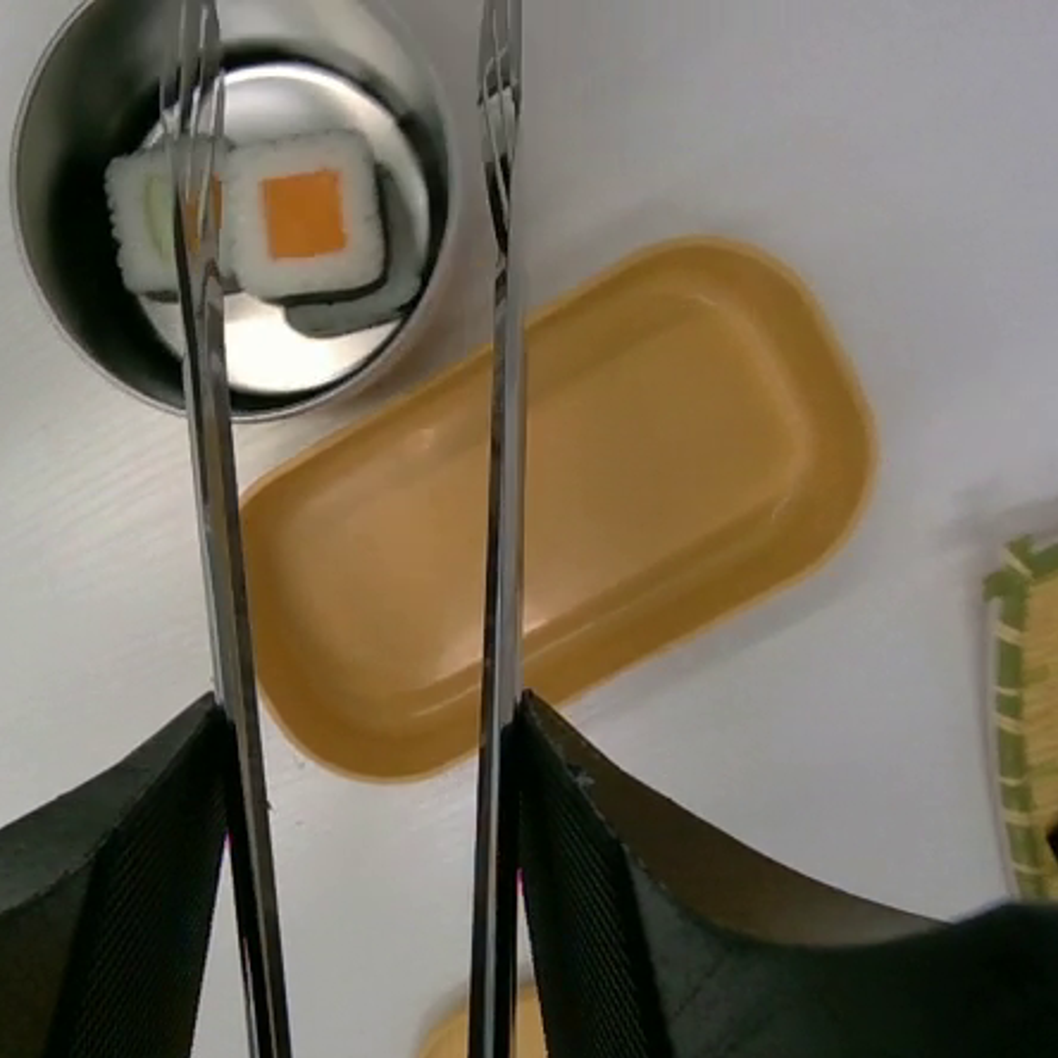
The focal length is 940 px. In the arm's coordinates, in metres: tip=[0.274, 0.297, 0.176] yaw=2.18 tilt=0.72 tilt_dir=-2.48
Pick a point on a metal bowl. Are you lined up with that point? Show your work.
Metal bowl: at (313, 65)
Going straight down, the gripper lands at: (395, 567)
Error right in the image: about -0.026 m
Error up in the image: about 0.152 m
Image right, in the arm's axes = (cos(yaw), sin(yaw)) = (cos(2.18), sin(2.18)) = (-0.572, 0.820)
Image up, in the arm's axes = (-sin(yaw), cos(yaw)) = (-0.820, -0.572)
Move = error right * image right + error up * image up = -0.026 * (-0.572, 0.820) + 0.152 * (-0.820, -0.572) = (-0.110, -0.108) m
New position = tip + move = (0.274, 0.297) + (-0.110, -0.108) = (0.164, 0.189) m
Distance to move = sqrt((-0.110)^2 + (-0.108)^2) = 0.154 m
Lined up (within 0.02 m)? 0.154 >= 0.02, so no
